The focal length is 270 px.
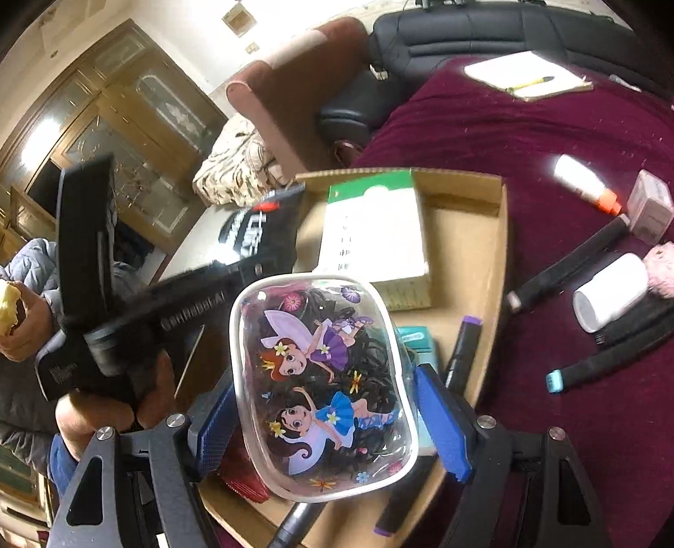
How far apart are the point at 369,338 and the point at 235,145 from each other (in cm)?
228.5

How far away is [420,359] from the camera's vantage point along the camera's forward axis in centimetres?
13.7

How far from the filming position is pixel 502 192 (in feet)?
0.51

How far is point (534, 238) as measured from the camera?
0.16m

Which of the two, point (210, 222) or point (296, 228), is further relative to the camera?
point (210, 222)

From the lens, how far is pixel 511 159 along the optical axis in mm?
208

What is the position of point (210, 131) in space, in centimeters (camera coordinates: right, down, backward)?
(-139.0, -162.5, -246.6)

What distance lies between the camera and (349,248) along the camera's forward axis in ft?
0.56

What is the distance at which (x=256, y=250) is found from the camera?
0.17 m

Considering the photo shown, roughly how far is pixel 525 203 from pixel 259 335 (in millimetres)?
222

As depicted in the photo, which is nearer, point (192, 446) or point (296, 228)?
point (192, 446)

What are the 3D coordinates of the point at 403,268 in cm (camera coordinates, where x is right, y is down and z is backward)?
(3.7, -0.3, -14.8)

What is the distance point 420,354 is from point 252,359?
90 millimetres

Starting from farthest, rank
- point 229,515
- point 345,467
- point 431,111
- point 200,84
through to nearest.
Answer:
point 200,84 → point 431,111 → point 229,515 → point 345,467

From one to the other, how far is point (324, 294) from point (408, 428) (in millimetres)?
69

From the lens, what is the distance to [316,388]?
0.10 meters

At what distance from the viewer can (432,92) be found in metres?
0.33

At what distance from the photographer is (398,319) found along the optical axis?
180 millimetres

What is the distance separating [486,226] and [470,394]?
5.15 inches

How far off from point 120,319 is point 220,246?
0.345 ft

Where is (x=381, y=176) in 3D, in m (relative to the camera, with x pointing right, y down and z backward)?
(0.035, -0.076, -0.198)

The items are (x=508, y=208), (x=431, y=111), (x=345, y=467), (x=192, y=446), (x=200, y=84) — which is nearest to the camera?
(x=192, y=446)
